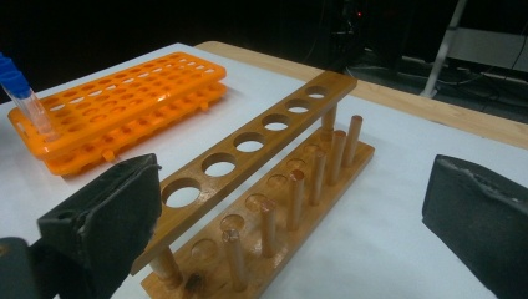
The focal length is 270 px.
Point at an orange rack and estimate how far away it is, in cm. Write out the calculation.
Location: (108, 112)
Opposite edges: (27, 146), (221, 79)
Size in pixels = sqrt((221 - 27)**2 + (146 - 79)**2) = 205 px
Physical size ~ 22.9 cm
Distance from the camera = focal length * physical size / size in pixels = 270 * 22.9 / 205 = 30.2 cm
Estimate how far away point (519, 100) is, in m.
1.51
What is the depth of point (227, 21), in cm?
156.8
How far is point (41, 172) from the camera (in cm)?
30.5
